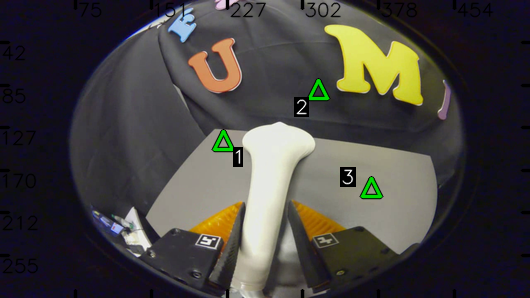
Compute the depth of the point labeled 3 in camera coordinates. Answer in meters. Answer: about 0.140 meters
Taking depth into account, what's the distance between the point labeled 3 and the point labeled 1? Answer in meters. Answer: about 0.303 meters
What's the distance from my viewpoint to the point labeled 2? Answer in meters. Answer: about 0.394 meters
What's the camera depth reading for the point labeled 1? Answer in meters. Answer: about 0.290 meters
